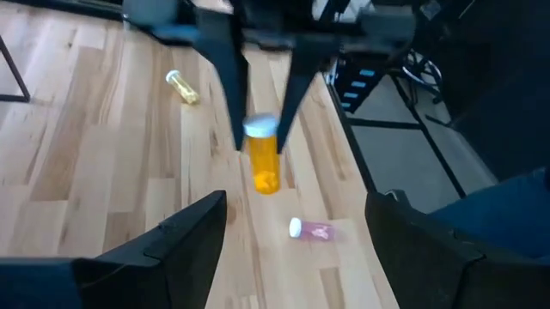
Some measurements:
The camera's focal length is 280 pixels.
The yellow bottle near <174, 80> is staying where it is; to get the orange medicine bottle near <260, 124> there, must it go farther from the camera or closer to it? Farther
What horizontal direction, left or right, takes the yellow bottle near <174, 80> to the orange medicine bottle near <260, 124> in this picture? Right
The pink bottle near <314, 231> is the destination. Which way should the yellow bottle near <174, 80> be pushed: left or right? Right
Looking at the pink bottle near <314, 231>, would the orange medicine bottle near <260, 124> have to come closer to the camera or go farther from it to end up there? Farther
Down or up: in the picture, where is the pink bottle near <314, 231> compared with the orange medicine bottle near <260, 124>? Down
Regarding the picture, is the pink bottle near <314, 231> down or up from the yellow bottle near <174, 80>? Down
